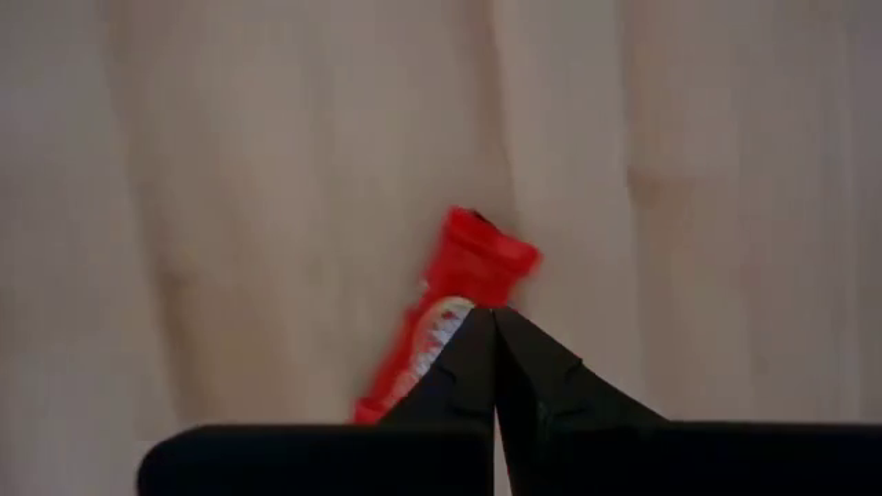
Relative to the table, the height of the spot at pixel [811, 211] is 0.0 centimeters.
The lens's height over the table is 17.2 centimeters.
